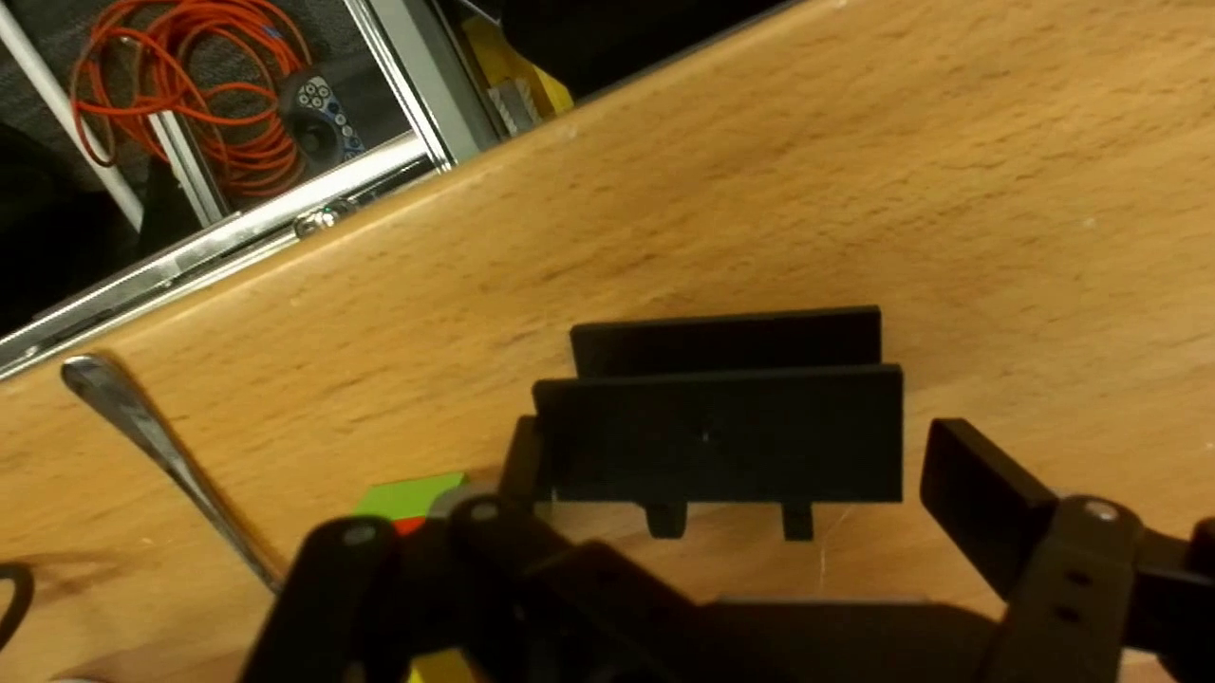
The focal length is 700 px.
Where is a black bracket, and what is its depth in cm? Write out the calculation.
Location: (736, 409)
Endpoints: (518, 423), (901, 423)
Apparent size = 901 − 518 = 383 px
True size ≈ 8.2 cm
Depth = focal length × true size / apparent size = 700 × 8.2 / 383 = 15.0 cm
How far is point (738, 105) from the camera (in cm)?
15.6
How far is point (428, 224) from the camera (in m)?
0.17
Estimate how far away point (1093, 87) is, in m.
0.15
